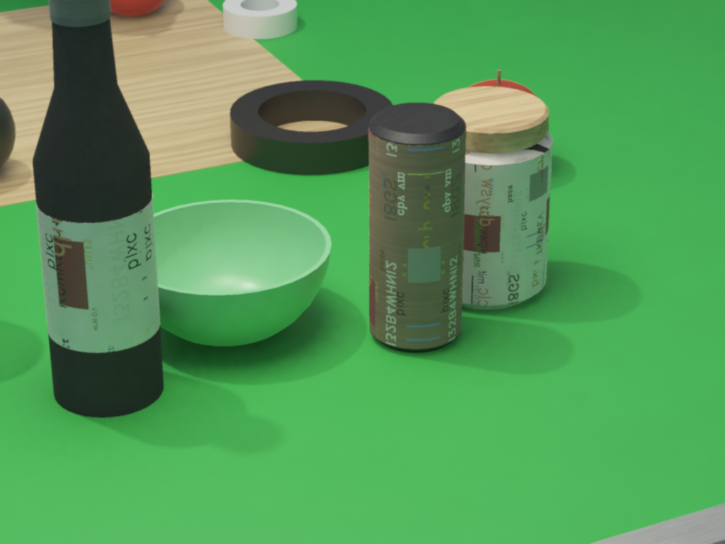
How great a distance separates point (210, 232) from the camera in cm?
112.1

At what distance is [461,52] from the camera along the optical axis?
1.485m

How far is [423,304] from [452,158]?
87mm

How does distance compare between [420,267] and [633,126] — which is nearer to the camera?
[420,267]

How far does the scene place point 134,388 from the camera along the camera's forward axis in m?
0.997

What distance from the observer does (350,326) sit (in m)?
1.086

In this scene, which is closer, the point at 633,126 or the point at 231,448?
the point at 231,448

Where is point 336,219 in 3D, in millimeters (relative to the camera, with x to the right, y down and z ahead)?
(-17, -34, 1214)

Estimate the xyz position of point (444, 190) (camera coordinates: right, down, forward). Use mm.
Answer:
(45, -44, 1013)

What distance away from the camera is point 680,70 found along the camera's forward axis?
144.8 cm

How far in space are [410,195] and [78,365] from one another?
19.9cm

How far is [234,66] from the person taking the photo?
145.7 cm

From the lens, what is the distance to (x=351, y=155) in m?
1.275

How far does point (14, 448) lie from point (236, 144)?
1.261ft

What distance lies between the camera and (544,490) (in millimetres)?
936

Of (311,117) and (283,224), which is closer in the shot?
(283,224)

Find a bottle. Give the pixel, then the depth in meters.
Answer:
(95, 227), 0.947 meters

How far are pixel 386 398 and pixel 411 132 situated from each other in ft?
0.474
